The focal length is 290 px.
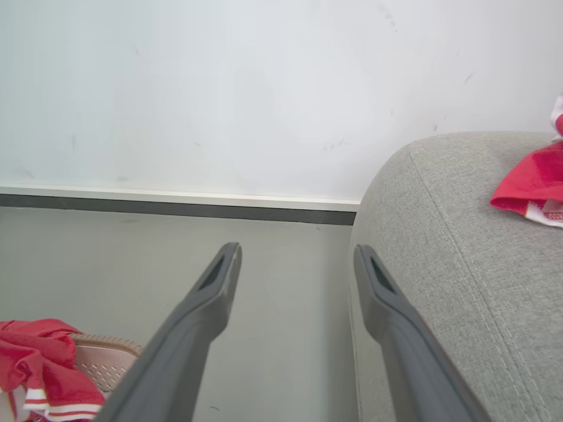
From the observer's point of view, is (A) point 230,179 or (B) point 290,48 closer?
(B) point 290,48

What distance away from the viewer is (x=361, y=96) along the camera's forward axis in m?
0.524

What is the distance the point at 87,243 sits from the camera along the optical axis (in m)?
0.667

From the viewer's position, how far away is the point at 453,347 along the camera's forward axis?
152 mm

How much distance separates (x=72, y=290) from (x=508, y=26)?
90.2 centimetres

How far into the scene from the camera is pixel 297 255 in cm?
62.7

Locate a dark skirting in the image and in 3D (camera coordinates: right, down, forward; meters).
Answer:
[160, 208], at (-0.303, -0.006, 0.730)

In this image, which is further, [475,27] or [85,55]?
[85,55]

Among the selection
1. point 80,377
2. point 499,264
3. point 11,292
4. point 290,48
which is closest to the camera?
point 499,264

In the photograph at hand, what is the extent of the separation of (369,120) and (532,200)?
40.4 cm

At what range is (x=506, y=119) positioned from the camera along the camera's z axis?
51.1 centimetres

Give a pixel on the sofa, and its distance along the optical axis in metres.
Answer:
(512, 264), 0.161 metres

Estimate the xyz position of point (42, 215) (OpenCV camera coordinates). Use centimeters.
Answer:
(-61.5, 1.3, 75.0)

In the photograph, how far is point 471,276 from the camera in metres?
0.170

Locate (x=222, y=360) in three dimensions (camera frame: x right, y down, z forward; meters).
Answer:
(-0.096, 0.240, 0.444)

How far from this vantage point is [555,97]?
0.475 metres

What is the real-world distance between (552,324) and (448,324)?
0.171ft

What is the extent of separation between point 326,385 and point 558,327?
14.04 inches

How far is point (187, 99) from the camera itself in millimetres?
566

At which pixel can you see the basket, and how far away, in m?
(102, 358), 0.322 m
